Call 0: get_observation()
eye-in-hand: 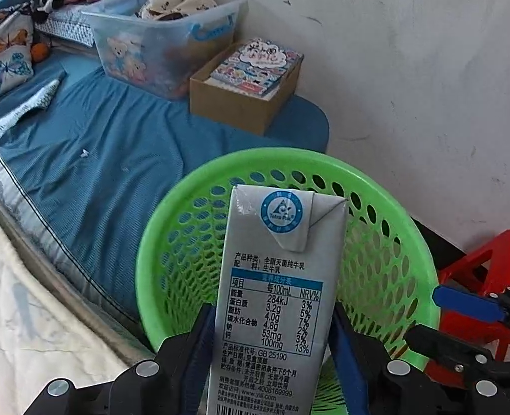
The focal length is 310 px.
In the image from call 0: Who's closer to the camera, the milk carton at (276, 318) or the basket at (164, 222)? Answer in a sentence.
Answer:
That would be the milk carton.
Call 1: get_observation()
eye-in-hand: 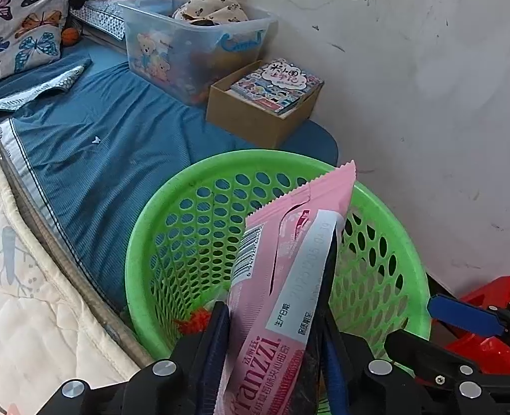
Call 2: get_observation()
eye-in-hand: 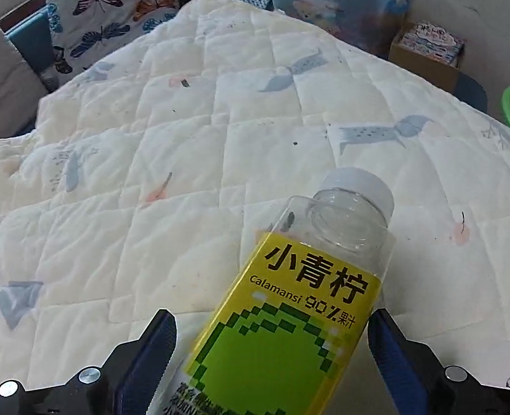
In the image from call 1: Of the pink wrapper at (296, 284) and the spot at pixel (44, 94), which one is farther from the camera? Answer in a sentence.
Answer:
The spot at pixel (44, 94) sits farther back.
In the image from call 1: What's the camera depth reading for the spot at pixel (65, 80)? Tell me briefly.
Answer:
Close to 80 centimeters.
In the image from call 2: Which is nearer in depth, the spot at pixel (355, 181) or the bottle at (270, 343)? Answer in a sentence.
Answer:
That would be the bottle at (270, 343).
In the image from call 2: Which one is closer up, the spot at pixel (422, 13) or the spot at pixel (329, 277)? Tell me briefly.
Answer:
Closer: the spot at pixel (329, 277)
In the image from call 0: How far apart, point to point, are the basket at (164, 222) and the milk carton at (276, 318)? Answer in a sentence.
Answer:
The distance is about 18 centimeters.
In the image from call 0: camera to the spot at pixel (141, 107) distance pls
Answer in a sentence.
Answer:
Its depth is about 77 centimeters.
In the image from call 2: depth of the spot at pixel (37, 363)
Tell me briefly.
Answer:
Roughly 14 centimeters from the viewpoint.
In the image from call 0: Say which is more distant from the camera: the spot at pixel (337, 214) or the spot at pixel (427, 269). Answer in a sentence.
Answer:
The spot at pixel (427, 269) is the farther one.
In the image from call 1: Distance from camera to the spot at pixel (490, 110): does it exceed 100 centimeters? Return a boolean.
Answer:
false
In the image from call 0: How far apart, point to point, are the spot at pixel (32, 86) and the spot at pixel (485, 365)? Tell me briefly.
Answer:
Roughly 130 centimeters in a straight line.
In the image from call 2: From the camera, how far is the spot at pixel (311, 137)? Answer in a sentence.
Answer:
It's 21 centimeters away.
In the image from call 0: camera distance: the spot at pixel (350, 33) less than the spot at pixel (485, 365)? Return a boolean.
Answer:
false
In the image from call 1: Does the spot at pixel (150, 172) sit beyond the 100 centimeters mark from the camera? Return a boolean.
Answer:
false
